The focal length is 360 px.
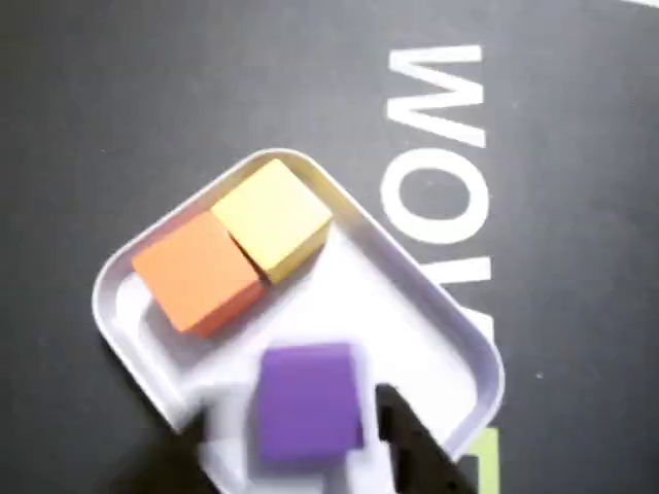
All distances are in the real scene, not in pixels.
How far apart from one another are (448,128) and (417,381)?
8.6 centimetres

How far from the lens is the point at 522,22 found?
14.1 centimetres

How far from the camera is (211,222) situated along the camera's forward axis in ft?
0.308

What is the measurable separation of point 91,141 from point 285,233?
3.06 inches

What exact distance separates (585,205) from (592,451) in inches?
3.07

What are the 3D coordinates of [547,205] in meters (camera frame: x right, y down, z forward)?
(0.075, -0.016, 0.122)

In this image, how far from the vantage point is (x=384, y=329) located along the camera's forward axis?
0.364ft

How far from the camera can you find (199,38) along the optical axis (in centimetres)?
12.9

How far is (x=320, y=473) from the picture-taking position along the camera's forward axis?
0.098m

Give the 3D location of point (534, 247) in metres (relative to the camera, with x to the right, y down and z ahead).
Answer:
(0.068, -0.001, 0.118)

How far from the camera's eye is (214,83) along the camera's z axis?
12.6 cm

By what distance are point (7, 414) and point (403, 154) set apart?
144 mm

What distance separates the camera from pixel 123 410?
0.104 m

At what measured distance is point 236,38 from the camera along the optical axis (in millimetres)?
130
